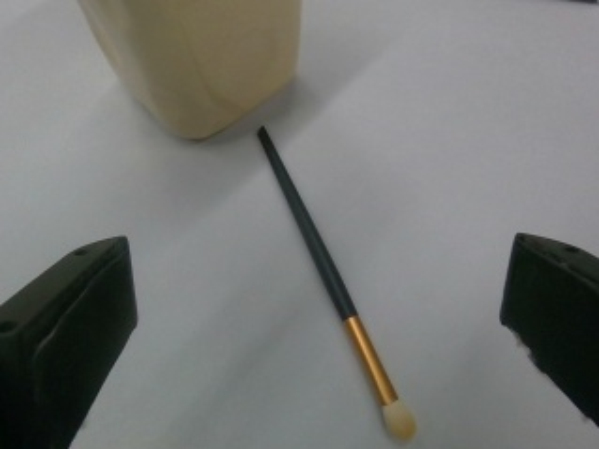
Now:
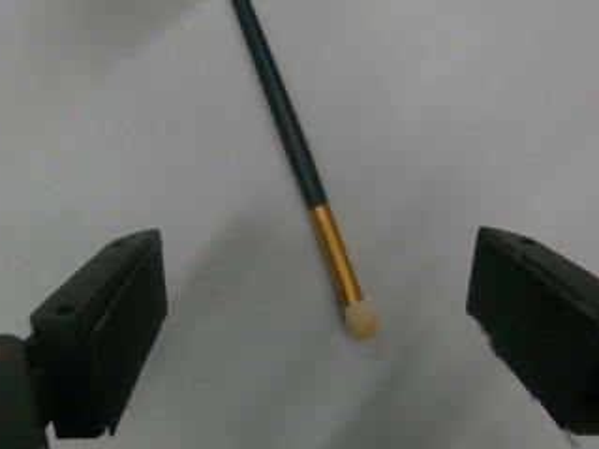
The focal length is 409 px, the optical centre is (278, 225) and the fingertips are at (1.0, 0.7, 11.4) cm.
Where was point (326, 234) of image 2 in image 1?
[358, 340]
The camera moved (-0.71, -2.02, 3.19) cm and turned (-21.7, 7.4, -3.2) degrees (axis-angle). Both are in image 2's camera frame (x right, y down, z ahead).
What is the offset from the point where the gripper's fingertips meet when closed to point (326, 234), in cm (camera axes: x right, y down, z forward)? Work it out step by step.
Same point in image 1: (358, 340)
Lens distortion: small
Corrected for the turn = (358, 340) rotated by (21.7, -7.4, 3.2) degrees = (300, 184)
Shift in y = 184 - 234 = -50 px
Pixels from centre = 184 - 225 = -41 px
Depth = (focal length · move down - pixels from centre · move ahead) / shift = (409 · (-2.02) - (-41) · 3.19) / (-50) = (-826.18 - (-130.79)) / (-50) = -695.39 / (-50) = 13.9 cm
Right of the camera = (x - centre x) · depth / focal length = (326 - 278) · 13.9 / 409 = 1.6 cm
Down from the camera = (y - centre y) · depth / focal length = (234 - 225) · 13.9 / 409 = 0.3 cm
From the fingertips = (right, down, depth) - fingertips = (1.6, 0.3, 13.9) - (1.0, 0.7, 11.4) = (0.6, -0.4, 2.5) cm
Between the fingers? no
